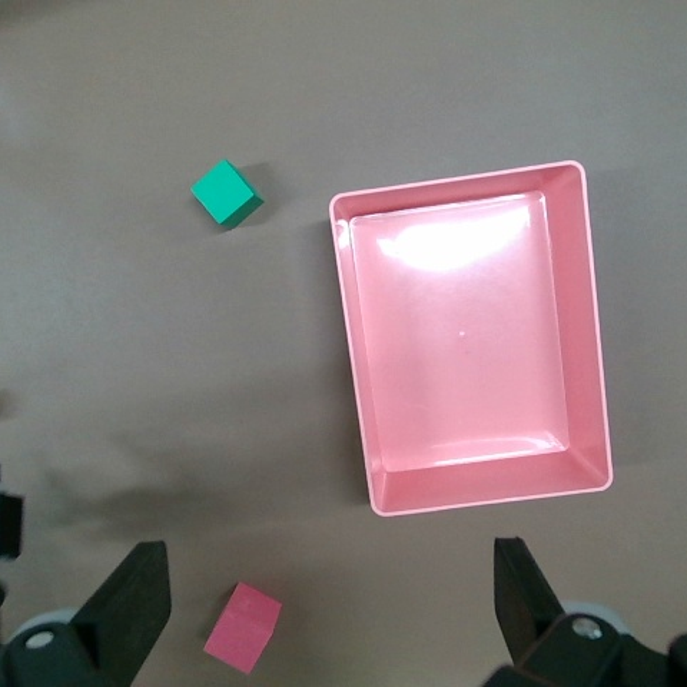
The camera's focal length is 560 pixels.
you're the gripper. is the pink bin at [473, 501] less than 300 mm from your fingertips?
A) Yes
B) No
B) No
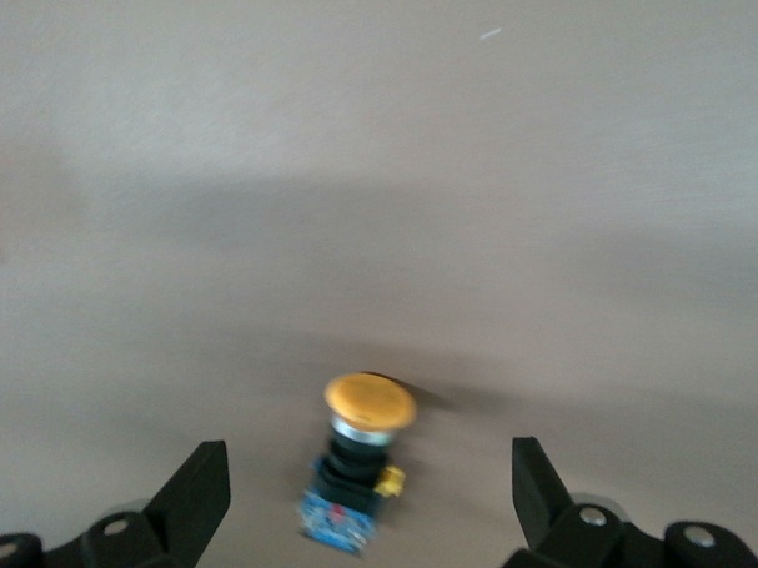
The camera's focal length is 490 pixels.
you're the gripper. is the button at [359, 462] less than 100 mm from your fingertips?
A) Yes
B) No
A) Yes
